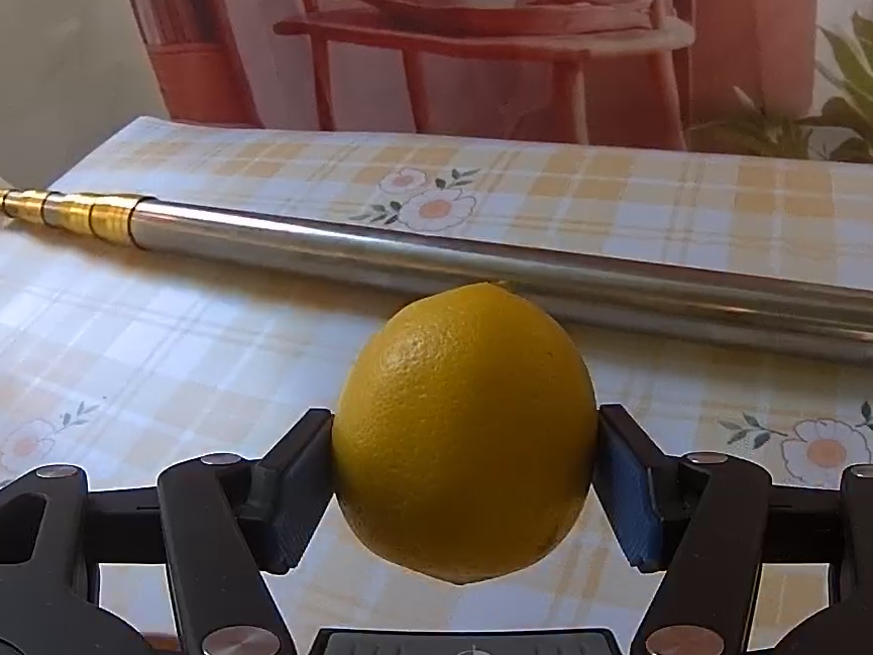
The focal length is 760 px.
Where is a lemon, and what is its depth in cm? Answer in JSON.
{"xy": [462, 432], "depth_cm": 11.5}
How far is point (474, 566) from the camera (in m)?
0.118
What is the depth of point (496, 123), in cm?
78.3
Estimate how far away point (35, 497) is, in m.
0.078
